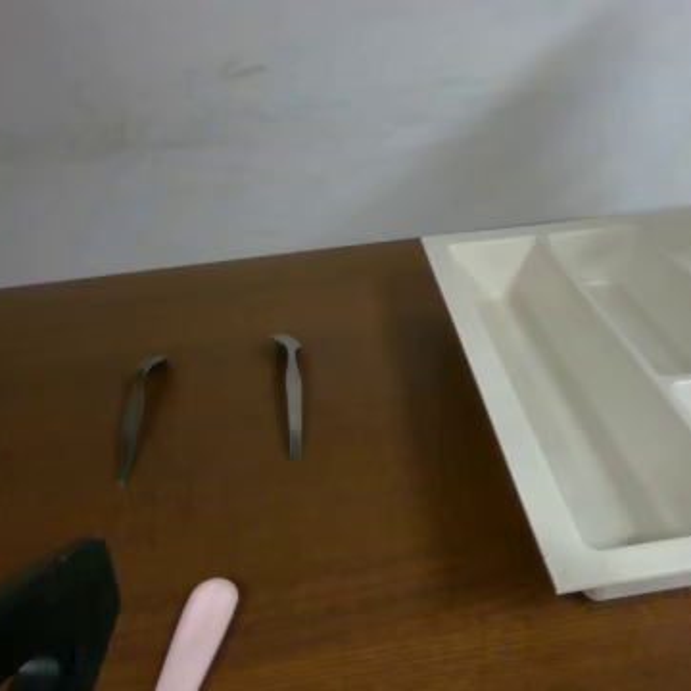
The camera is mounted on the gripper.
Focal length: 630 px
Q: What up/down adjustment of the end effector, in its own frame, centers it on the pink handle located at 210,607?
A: You'd move 152 millimeters down.
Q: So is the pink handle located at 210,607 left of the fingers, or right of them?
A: Left, judging by the image.
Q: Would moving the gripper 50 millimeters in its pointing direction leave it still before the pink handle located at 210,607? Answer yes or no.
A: yes
